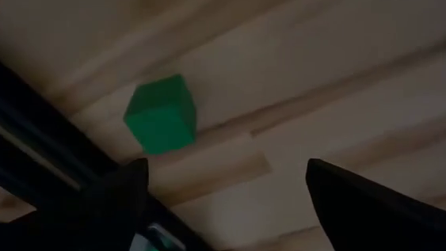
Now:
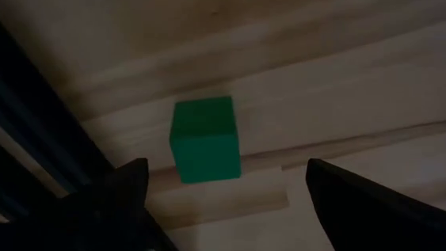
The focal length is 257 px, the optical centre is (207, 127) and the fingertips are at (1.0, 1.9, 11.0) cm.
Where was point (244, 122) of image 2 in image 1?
[200, 95]
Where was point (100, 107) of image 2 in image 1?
[81, 101]
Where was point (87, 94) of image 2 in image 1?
[69, 93]
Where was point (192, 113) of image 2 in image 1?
[148, 92]
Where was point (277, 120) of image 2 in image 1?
[231, 88]
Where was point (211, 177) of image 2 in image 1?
[172, 145]
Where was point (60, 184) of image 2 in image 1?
[67, 175]
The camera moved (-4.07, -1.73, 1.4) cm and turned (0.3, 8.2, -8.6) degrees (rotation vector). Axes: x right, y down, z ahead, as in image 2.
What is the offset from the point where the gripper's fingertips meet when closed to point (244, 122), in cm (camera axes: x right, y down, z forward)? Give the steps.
Same point in image 1: (200, 95)
Lens distortion: small
With the camera's turn undone = (200, 95) rotated by (-0.3, -8.2, 8.6) degrees = (168, 92)
Shift in x = 168 − 244 = -76 px
Pixels from centre = 168 − 207 = -39 px
Depth = (focal length × move right − pixels from centre × move ahead) ÷ shift = (257 × (-4.07) − (-39) × 1.4) ÷ (-76) = (-1045.99 − (-54.6)) ÷ (-76) = -991.39 ÷ (-76) = 13.0 cm
Right of the camera = (x − centre x) × depth ÷ focal length = (244 − 207) × 13.0 ÷ 257 = 1.9 cm
Down from the camera = (y − centre y) × depth ÷ focal length = (122 − 127) × 13.0 ÷ 257 = -0.3 cm
Offset = (right, down, depth) − fingertips = (1.9, -0.3, 13.0) − (1.0, 1.9, 11.0) = (0.9, -2.2, 2.0) cm
Would closing now pinch that exact spot? no
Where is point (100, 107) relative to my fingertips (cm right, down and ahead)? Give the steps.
Same point in image 1: (81, 101)
Lens distortion: small
With the camera's turn undone = (81, 101) rotated by (-0.3, -8.2, 8.6) degrees = (38, 77)
Shift in x = 38 − 100 = -62 px
Pixels from centre = 38 − 207 = -169 px
Depth = (focal length × move right − pixels from centre × move ahead) ÷ shift = (257 × (-4.07) − (-169) × 1.4) ÷ (-62) = (-1045.99 − (-236.6)) ÷ (-62) = -809.39 ÷ (-62) = 13.1 cm
Right of the camera = (x − centre x) × depth ÷ focal length = (100 − 207) × 13.1 ÷ 257 = -5.5 cm
Down from the camera = (y − centre y) × depth ÷ focal length = (107 − 127) × 13.1 ÷ 257 = -1.0 cm
Offset = (right, down, depth) − fingertips = (-5.5, -1.0, 13.1) − (1.0, 1.9, 11.0) = (-6.5, -2.9, 2.1) cm
Would closing now pinch that exact spot? no
